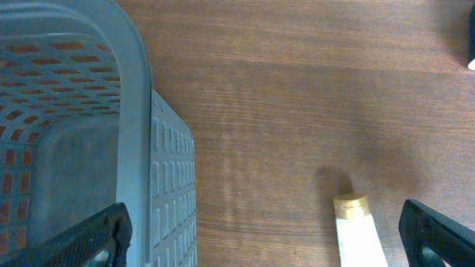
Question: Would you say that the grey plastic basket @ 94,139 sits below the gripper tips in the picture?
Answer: No.

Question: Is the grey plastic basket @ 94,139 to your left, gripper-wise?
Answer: Yes

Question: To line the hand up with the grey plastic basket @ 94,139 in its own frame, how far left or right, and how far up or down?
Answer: Shift 274 mm to the left and 146 mm down.

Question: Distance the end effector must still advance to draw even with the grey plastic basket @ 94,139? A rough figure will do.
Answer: That'd be 301 mm.

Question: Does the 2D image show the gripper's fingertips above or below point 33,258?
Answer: The gripper's fingertips appear above point 33,258 in the 2D image.

